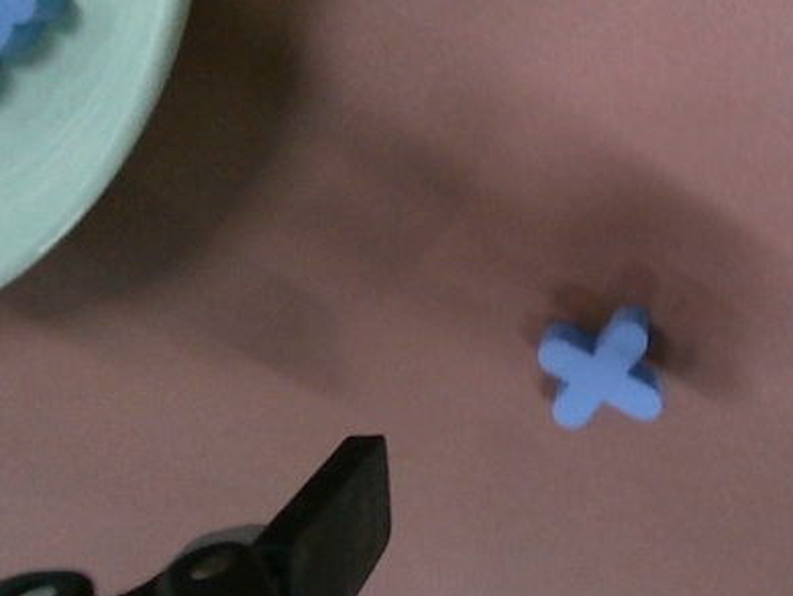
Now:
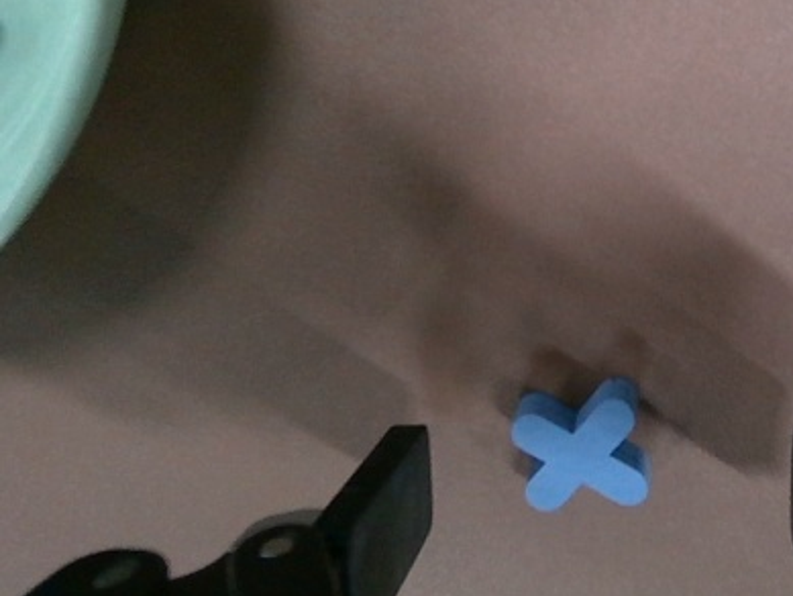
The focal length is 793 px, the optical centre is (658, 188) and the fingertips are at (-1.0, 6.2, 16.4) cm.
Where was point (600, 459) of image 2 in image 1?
[618, 378]
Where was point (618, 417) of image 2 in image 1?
[633, 340]
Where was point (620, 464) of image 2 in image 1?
[636, 382]
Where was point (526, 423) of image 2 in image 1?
[551, 349]
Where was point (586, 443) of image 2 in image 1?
[604, 364]
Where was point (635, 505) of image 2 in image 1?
[650, 419]
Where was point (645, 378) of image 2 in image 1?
[655, 305]
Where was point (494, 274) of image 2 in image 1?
[510, 237]
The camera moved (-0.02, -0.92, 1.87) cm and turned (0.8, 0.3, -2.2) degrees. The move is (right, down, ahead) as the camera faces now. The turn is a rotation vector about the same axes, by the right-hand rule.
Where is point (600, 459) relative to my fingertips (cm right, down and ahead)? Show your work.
Match in image 1: (618, 378)
Lens distortion: small
With the camera's turn undone = (618, 378) rotated by (-0.8, -0.3, 2.2) degrees = (606, 388)
Parallax in y = 388 - 459 = -71 px
Pixels from centre = 388 - 188 = 200 px
Depth = (focal length × move down - pixels from centre × move ahead) / parallax = (793 × (-0.92) - 200 × 1.87) / (-71) = (-729.56 - 374) / (-71) = -1103.56 / (-71) = 15.5 cm
Right of the camera = (x - centre x) × depth / focal length = (600 - 658) × 15.5 / 793 = -1.1 cm
Down from the camera = (y - centre y) × depth / focal length = (459 - 188) × 15.5 / 793 = 5.3 cm
Offset = (right, down, depth) - fingertips = (-1.1, 5.3, 15.5) - (-1.0, 6.2, 16.4) = (-0.1, -0.9, -0.9) cm
Would closing now pinch that exact spot? yes
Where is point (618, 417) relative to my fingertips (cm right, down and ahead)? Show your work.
Match in image 1: (633, 340)
Lens distortion: small
With the camera's turn undone = (633, 340) rotated by (-0.8, -0.3, 2.2) degrees = (623, 350)
Parallax in y = 350 - 417 = -67 px
Pixels from centre = 350 - 188 = 162 px
Depth = (focal length × move down - pixels from centre × move ahead) / parallax = (793 × (-0.92) - 162 × 1.87) / (-67) = (-729.56 - 302.94) / (-67) = -1032.5 / (-67) = 15.4 cm
Right of the camera = (x - centre x) × depth / focal length = (618 - 658) × 15.4 / 793 = -0.8 cm
Down from the camera = (y - centre y) × depth / focal length = (417 - 188) × 15.4 / 793 = 4.4 cm
Offset = (right, down, depth) - fingertips = (-0.8, 4.4, 15.4) - (-1.0, 6.2, 16.4) = (0.2, -1.8, -1.0) cm
Would closing now pinch that exact spot? no
